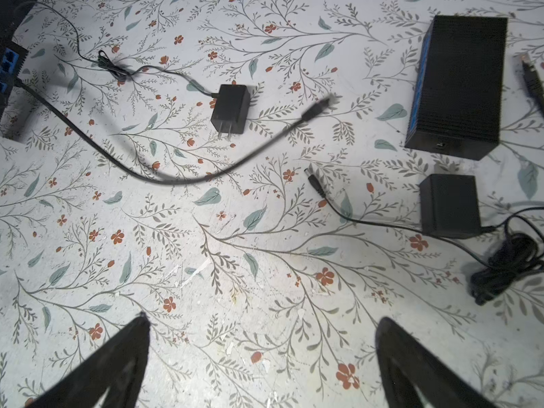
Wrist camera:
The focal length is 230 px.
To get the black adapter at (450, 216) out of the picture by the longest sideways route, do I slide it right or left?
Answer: Left.
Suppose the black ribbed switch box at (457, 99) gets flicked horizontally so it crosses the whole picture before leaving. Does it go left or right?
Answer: Left.
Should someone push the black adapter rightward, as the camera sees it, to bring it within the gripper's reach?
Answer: No.
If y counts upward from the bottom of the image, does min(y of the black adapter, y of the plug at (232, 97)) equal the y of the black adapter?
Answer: Yes.
